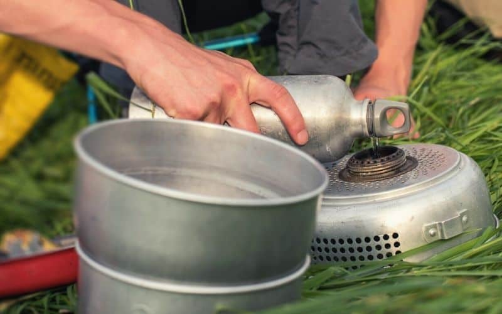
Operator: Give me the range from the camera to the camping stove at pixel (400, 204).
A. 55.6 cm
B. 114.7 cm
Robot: B
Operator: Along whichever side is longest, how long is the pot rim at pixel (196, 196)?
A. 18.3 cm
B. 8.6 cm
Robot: A
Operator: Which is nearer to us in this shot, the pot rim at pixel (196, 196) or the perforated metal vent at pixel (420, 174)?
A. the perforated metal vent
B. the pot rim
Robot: B
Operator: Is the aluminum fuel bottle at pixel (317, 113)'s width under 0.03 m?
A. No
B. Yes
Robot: A
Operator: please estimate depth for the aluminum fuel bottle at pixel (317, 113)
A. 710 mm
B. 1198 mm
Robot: B
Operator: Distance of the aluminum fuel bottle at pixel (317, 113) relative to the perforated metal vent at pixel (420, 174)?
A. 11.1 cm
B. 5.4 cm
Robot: A
